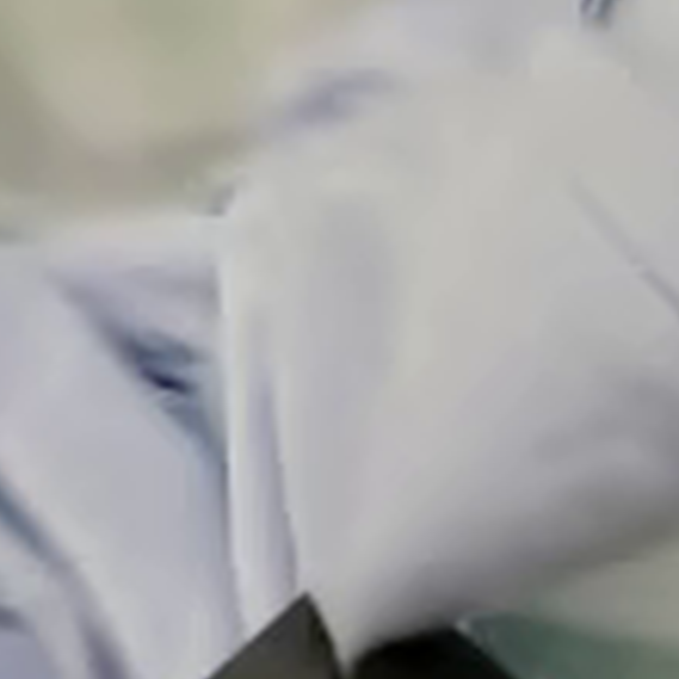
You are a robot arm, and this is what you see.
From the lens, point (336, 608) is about 7.0 inches away.
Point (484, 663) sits 6.3 inches from the camera.
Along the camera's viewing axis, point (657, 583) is 11.8 inches out.
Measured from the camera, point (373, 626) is 6.8 inches away.
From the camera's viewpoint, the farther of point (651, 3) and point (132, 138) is point (132, 138).
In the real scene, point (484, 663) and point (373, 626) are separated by 0.7 inches, point to point.
